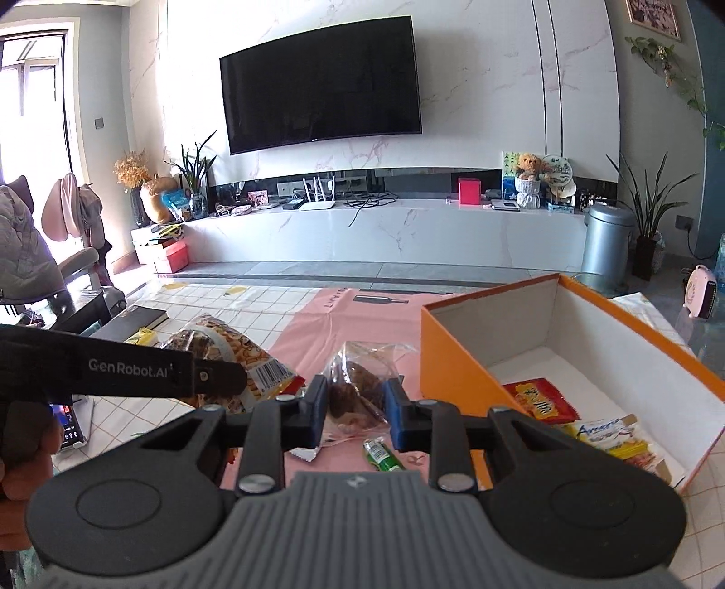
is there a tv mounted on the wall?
Yes, a large black TV is mounted on the marble-look wall.
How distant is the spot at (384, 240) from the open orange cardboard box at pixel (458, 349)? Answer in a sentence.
The distance is about 156.0 centimeters.
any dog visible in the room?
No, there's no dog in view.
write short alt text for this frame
A black gripper holds a clear plastic package above a table with snack packets and an open bin in a bright living room.
